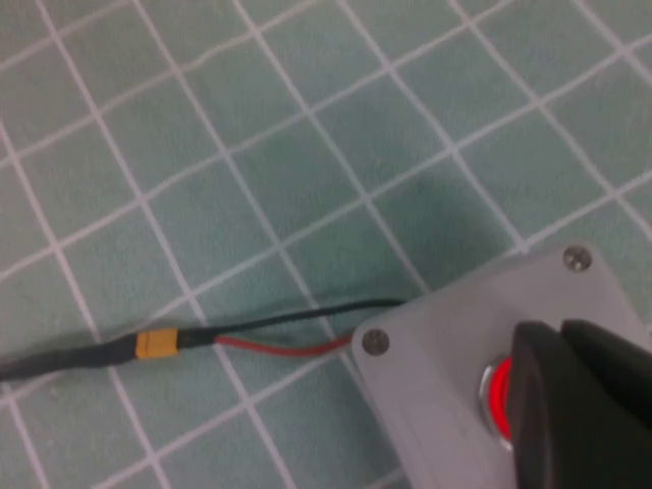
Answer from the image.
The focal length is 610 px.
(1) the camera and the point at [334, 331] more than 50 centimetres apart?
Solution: Nope
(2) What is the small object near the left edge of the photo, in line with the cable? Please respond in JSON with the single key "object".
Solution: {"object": "yellow connector"}
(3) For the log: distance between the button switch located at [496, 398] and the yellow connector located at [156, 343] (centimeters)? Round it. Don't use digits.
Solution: Thirteen centimetres
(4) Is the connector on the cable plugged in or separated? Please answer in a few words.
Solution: It appears plugged in.
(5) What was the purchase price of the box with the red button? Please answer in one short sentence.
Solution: The price cannot be determined from the photo.
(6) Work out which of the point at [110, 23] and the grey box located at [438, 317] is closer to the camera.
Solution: The grey box located at [438, 317]
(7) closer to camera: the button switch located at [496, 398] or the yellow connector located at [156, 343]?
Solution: The button switch
